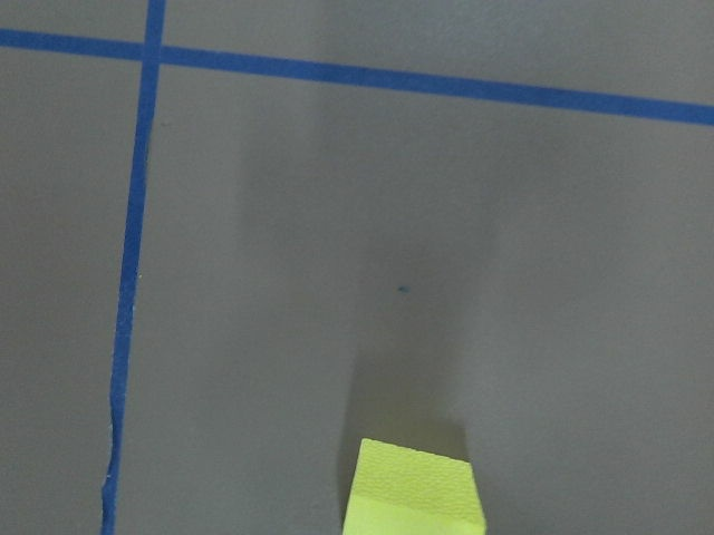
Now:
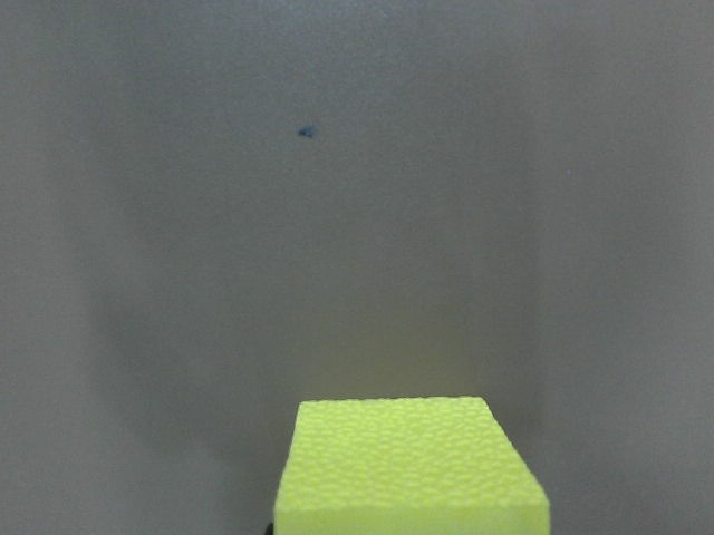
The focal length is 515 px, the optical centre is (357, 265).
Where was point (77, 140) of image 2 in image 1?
[278, 265]
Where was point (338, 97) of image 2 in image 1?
[425, 276]
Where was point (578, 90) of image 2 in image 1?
[564, 304]
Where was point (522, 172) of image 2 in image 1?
[521, 341]
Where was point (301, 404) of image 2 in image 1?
[363, 439]
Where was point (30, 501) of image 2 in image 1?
[196, 452]
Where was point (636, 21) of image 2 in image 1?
[607, 273]
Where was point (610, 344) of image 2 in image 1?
[552, 454]
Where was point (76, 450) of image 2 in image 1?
[229, 431]
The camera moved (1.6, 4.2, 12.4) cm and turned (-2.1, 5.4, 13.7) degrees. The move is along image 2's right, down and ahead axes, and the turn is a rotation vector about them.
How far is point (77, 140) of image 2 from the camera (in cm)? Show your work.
Match in image 1: (278, 265)
Lens distortion: small
Without the rotation = (278, 265) rotated by (2.1, -5.4, -13.7) degrees = (228, 271)
Shift in x = 228 - 77 = 151 px
Pixels from centre = 228 - 357 = -129 px
Depth = (focal length * move right - pixels from centre * move ahead) / shift = (515 * 1.6 - (-129) * 12.4) / 151 = (824 - (-1599.6)) / 151 = 2423.6 / 151 = 16.1 cm
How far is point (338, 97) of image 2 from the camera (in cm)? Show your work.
Match in image 1: (425, 276)
Lens distortion: small
Without the rotation = (425, 276) rotated by (2.1, -5.4, -13.7) degrees = (375, 247)
Shift in y = 247 - 97 = 150 px
Pixels from centre = 247 - 265 = -18 px
Depth = (focal length * move down - pixels from centre * move ahead) / shift = (515 * 4.2 - (-18) * 12.4) / 150 = (2163 - (-223.2)) / 150 = 2386.2 / 150 = 15.9 cm
